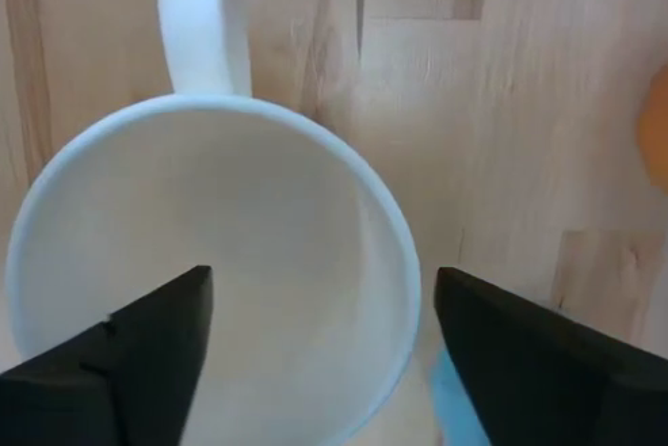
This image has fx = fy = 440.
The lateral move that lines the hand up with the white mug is 14 mm left.
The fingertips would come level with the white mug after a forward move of 60 mm.
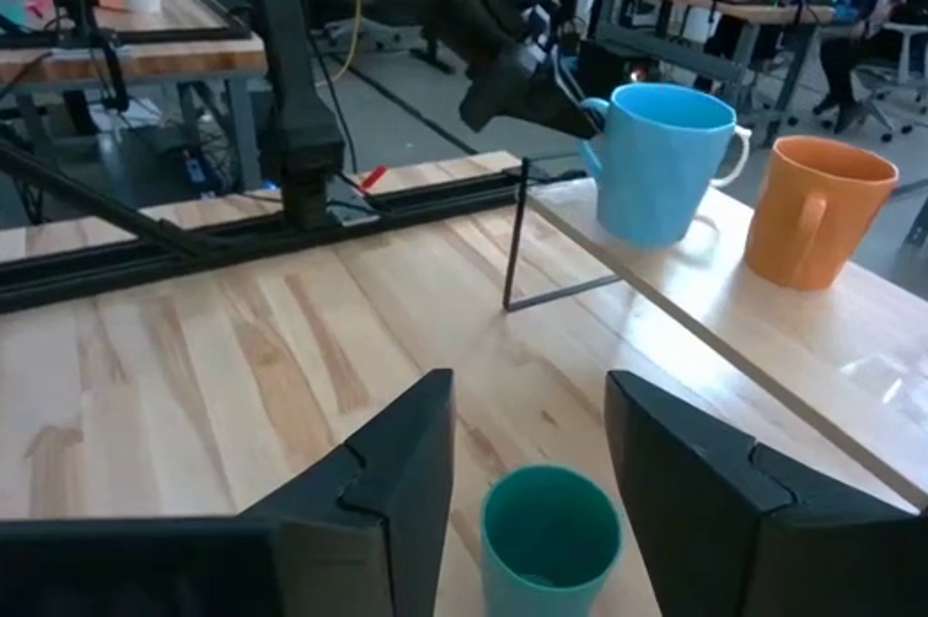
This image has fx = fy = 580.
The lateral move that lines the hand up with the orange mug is 221 mm right.
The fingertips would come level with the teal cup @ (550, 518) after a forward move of 188 mm.
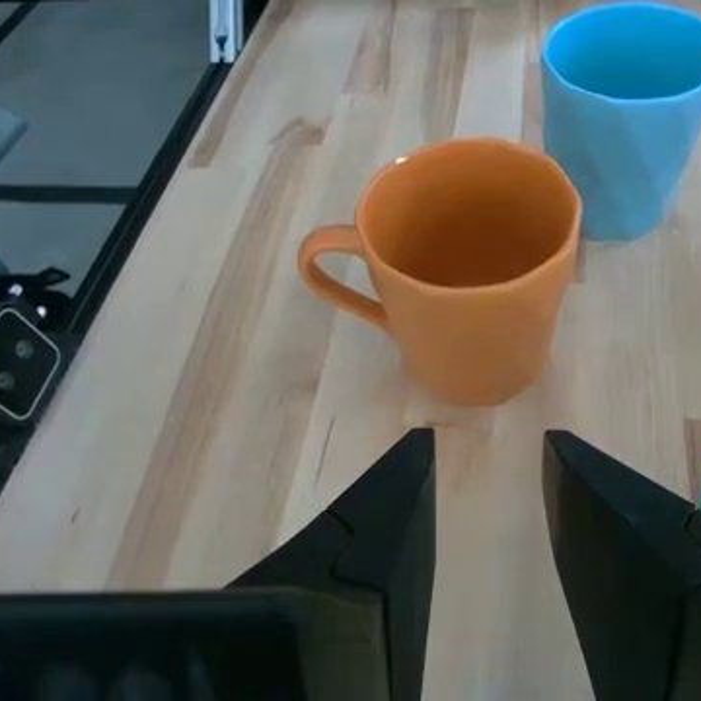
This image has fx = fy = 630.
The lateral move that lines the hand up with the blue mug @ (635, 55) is 90 mm right.
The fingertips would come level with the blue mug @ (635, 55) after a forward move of 270 mm.
